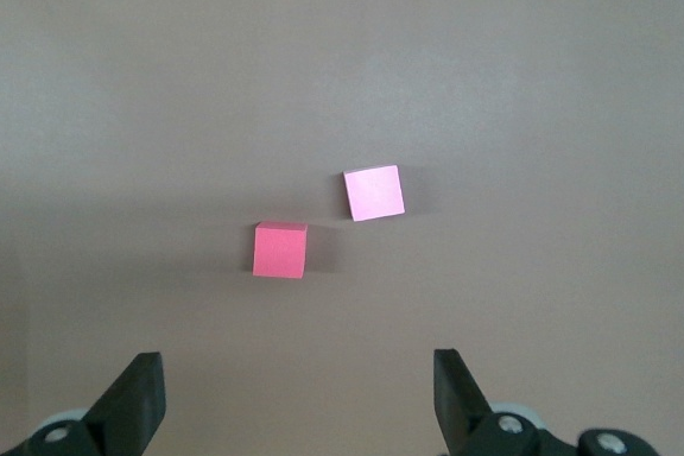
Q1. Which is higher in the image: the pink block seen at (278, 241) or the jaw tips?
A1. the pink block seen at (278, 241)

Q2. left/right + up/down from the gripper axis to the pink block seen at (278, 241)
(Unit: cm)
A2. 4.9 cm left, 4.9 cm down

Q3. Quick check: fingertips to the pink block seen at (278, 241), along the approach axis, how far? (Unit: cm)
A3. 39.2 cm

